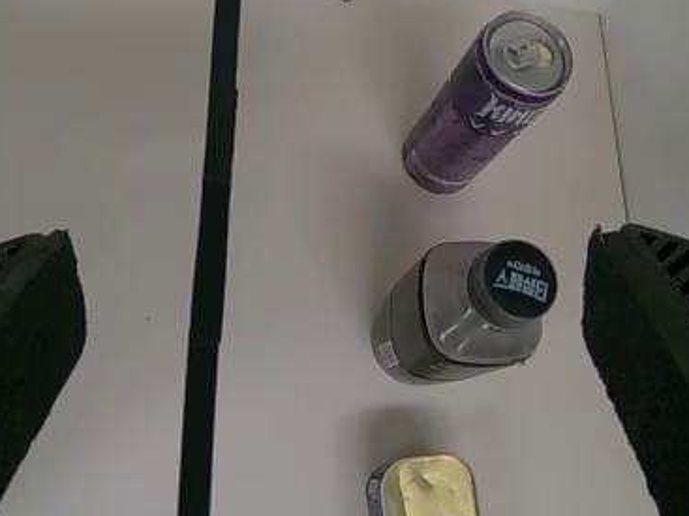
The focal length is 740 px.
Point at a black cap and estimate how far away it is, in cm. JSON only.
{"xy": [511, 276], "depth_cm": 34.5}
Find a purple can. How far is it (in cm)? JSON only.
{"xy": [517, 66], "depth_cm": 40.6}
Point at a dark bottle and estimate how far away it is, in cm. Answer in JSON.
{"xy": [462, 314], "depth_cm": 36.0}
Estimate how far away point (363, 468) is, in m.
0.456
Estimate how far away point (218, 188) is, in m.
0.494
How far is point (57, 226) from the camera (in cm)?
45.7
